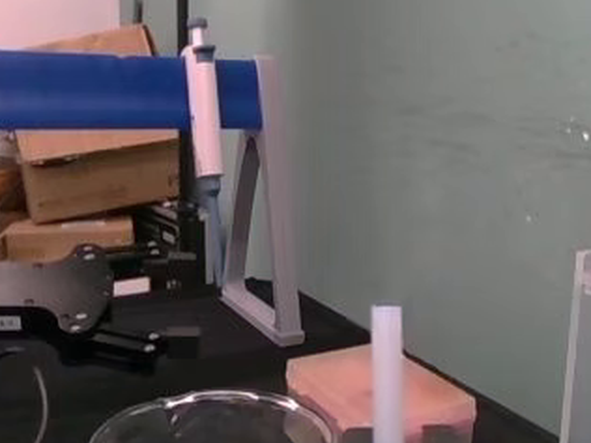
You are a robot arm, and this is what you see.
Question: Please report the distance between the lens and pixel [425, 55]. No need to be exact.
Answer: 106 centimetres

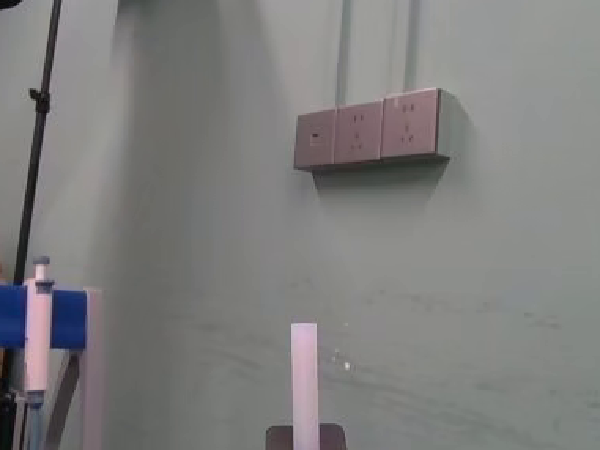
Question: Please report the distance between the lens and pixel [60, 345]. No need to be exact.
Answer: 68 centimetres

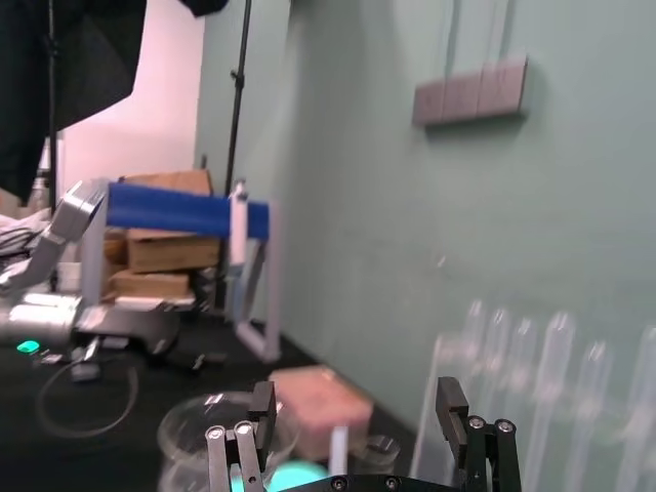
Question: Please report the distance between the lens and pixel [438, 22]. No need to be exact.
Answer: 89 centimetres

